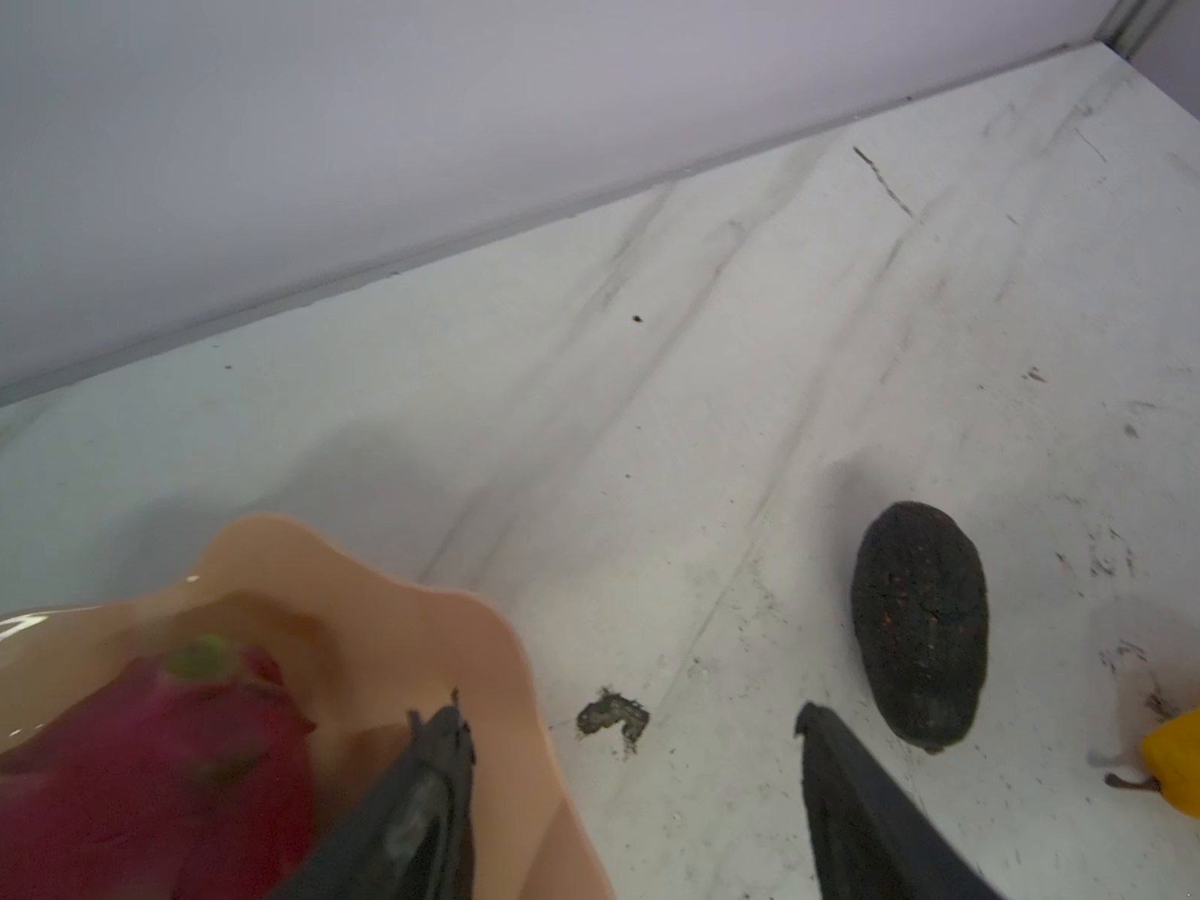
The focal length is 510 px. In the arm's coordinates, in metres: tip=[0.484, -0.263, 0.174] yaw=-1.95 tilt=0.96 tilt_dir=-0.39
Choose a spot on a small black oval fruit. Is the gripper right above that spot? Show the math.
Small black oval fruit: at (917, 595)
Spot straight below the gripper: (641, 739)
Offset right in the image: about 0.121 m
Offset up in the image: about 0.050 m
Image right, in the arm's axes = (cos(yaw), sin(yaw)) = (cos(-1.95), sin(-1.95)) = (-0.370, -0.929)
Image up, in the arm's axes = (-sin(yaw), cos(yaw)) = (0.929, -0.370)
Move = offset right * image right + offset up * image up = 0.121 * (-0.370, -0.929) + 0.050 * (0.929, -0.370) = (0.002, -0.131) m
New position = tip + move = (0.484, -0.263) + (0.002, -0.131) = (0.486, -0.394) m
Length of the move = sqrt(0.002^2 + (-0.131)^2) = 0.131 m
Lined up (within 0.02 m)? 0.131 >= 0.02, so no
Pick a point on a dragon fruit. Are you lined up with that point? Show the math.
Dragon fruit: at (149, 803)
Spot straight below the gripper: (641, 739)
Offset right in the image: about -0.139 m
Offset up in the image: about -0.015 m
Image right, in the arm's axes = (cos(yaw), sin(yaw)) = (cos(-1.95), sin(-1.95)) = (-0.370, -0.929)
Image up, in the arm's axes = (-sin(yaw), cos(yaw)) = (0.929, -0.370)
Move = offset right * image right + offset up * image up = -0.139 * (-0.370, -0.929) + (-0.015) * (0.929, -0.370) = (0.037, 0.135) m
New position = tip + move = (0.484, -0.263) + (0.037, 0.135) = (0.521, -0.128) m
Length of the move = sqrt(0.037^2 + 0.135^2) = 0.140 m
Lined up (within 0.02 m)? 0.140 >= 0.02, so no
